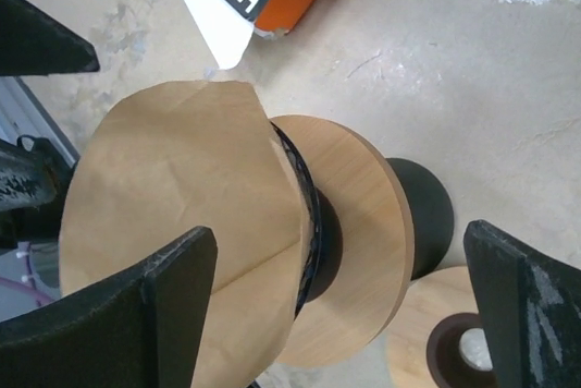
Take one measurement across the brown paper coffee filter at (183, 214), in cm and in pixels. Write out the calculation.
Physical size ~ 10.1 cm
Opposite edges: (95, 130), (293, 319)
Size in pixels = sqrt((293 - 95)**2 + (319 - 130)**2) = 274 px
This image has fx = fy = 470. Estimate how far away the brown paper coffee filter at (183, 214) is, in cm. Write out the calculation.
Distance from the camera = focal length * physical size / size in pixels = 470 * 10.1 / 274 = 17.3 cm
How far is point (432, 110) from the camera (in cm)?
34.1
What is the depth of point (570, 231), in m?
0.30
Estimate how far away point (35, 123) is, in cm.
57.9
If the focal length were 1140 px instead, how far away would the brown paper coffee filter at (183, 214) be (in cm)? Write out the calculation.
Distance from the camera = focal length * physical size / size in pixels = 1140 * 10.1 / 274 = 42.0 cm
